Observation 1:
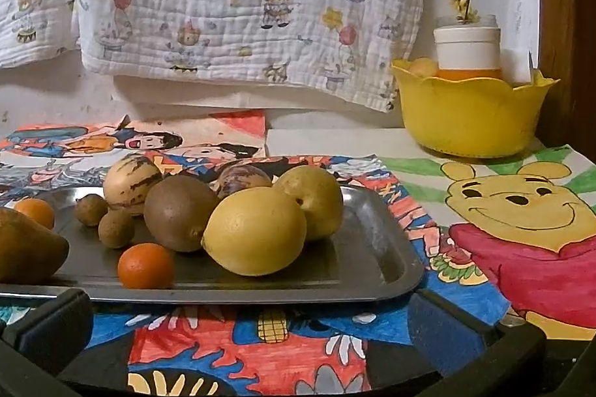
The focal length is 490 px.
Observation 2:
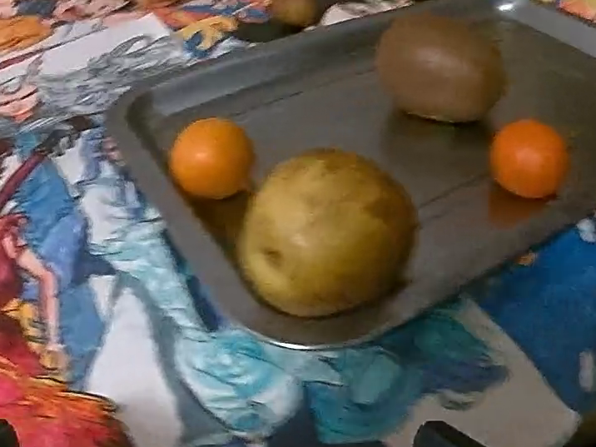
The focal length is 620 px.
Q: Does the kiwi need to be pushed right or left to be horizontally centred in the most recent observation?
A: left
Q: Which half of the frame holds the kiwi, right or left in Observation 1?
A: left
